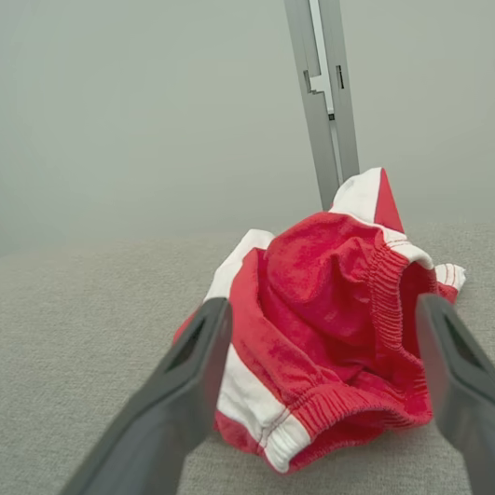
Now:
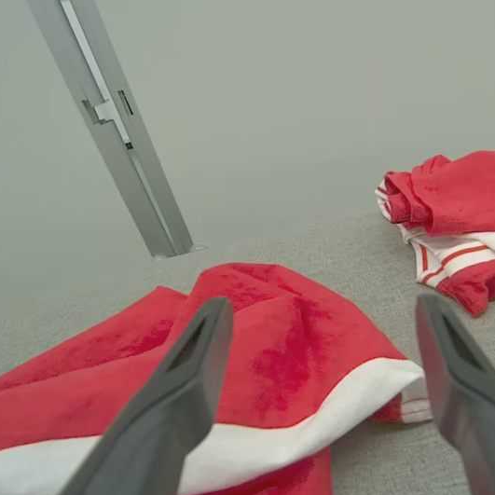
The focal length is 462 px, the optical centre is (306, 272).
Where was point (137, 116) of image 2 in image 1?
[347, 90]
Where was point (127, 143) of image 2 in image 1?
[330, 114]
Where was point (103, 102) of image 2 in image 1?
[319, 74]
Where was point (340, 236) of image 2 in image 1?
out of view
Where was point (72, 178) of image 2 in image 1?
[274, 138]
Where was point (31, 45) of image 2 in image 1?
[270, 14]
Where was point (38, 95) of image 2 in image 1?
[265, 60]
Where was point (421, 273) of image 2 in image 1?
out of view
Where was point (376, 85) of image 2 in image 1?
out of view
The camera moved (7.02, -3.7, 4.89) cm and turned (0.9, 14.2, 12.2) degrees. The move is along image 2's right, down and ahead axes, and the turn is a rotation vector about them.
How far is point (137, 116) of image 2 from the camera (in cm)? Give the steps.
In image 1: (347, 90)
Lens distortion: small
Without the rotation = (347, 90) rotated by (-0.9, -14.2, -12.2) degrees = (193, 103)
Shift in x = 193 - 137 = 56 px
Pixels from centre = 193 - 306 = -113 px
Depth = (focal length · move right - pixels from centre · move ahead) / shift = (462 · 7.02 - (-113) · 4.89) / 56 = (3243.24 - (-552.57)) / 56 = 3795.81 / 56 = 67.8 cm
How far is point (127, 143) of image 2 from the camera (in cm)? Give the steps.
In image 1: (330, 114)
Lens distortion: small
Without the rotation = (330, 114) rotated by (-0.9, -14.2, -12.2) degrees = (181, 129)
Shift in x = 181 - 127 = 54 px
Pixels from centre = 181 - 306 = -125 px
Depth = (focal length · move right - pixels from centre · move ahead) / shift = (462 · 7.02 - (-125) · 4.89) / 54 = (3243.24 - (-611.25)) / 54 = 3854.49 / 54 = 71.4 cm
